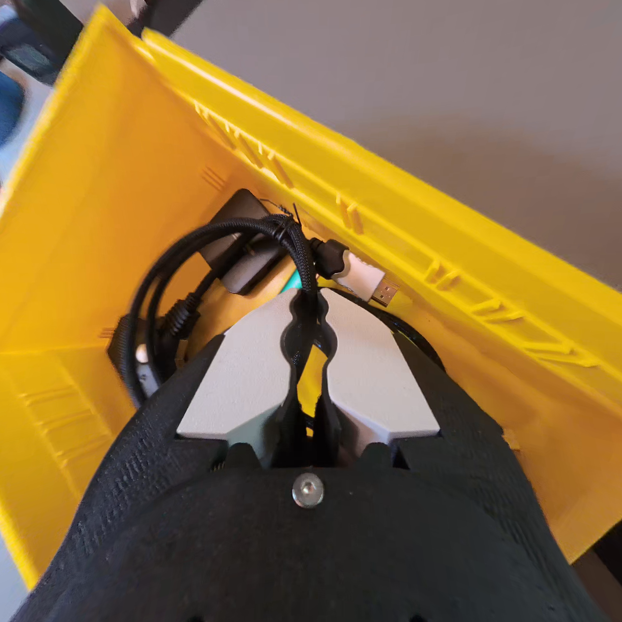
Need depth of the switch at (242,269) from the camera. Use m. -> 0.190 meters
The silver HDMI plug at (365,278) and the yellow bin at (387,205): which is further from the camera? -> The silver HDMI plug
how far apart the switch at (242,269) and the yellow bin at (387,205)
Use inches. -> 5.0 inches
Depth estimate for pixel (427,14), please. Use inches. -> 6.9 inches
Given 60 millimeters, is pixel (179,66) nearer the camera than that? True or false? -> False
